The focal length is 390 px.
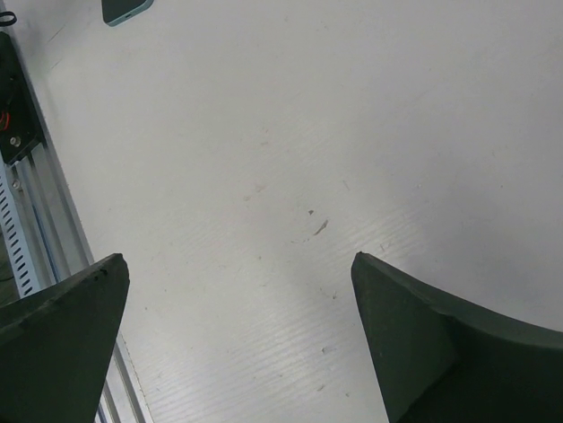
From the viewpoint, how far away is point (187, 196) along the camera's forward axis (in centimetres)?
37.6

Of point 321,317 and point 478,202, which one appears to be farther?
point 321,317

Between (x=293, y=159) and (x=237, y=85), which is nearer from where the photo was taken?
(x=293, y=159)

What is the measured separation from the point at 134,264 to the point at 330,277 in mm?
203

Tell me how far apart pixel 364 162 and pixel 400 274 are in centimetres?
21.3

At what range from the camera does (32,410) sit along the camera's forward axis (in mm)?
77

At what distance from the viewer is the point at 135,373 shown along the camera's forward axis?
0.371 meters

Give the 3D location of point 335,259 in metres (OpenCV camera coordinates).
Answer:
(0.043, 0.039, 0.321)

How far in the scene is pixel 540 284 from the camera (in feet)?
0.899

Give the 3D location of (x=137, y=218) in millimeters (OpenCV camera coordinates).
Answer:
(-151, 8, 394)

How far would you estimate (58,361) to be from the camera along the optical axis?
0.290 feet

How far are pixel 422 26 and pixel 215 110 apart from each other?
19.3 centimetres

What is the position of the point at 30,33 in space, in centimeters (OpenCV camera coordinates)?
(-34.6, -24.5, 50.0)

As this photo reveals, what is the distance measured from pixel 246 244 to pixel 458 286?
171 millimetres

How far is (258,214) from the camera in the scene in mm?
348

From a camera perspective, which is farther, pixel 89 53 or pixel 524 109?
pixel 89 53

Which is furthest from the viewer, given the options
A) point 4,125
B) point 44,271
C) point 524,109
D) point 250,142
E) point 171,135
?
point 4,125

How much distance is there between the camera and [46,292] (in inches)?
3.85

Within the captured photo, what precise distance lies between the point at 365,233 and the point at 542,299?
123 mm

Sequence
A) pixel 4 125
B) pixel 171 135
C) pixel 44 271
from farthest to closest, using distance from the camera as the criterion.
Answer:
pixel 4 125, pixel 44 271, pixel 171 135

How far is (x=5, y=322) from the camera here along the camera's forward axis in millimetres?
77

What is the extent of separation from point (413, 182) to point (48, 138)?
0.427 m

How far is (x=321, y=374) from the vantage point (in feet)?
1.024
